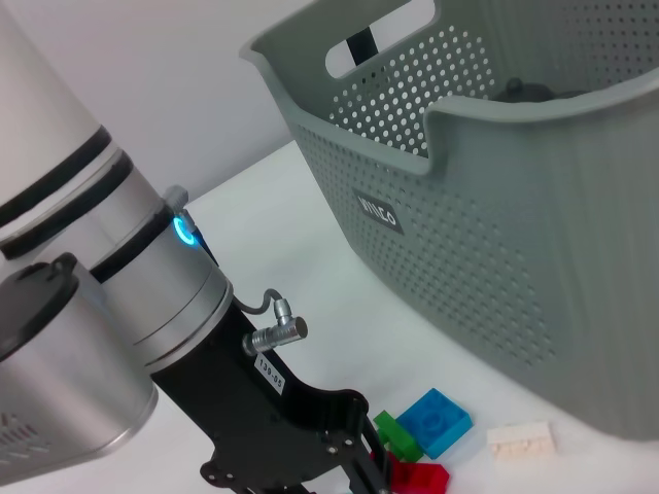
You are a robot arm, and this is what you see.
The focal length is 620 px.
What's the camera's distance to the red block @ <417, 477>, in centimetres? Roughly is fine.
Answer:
Looks like 33 centimetres.
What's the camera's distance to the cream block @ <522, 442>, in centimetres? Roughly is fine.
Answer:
Looks like 32 centimetres.
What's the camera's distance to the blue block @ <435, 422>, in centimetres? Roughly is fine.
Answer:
Looks like 35 centimetres.
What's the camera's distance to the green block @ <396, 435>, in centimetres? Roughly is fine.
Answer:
Looks like 35 centimetres.
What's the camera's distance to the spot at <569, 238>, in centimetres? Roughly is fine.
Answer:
Looks like 23 centimetres.
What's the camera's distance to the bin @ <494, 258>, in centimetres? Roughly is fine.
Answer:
Looks like 28 centimetres.
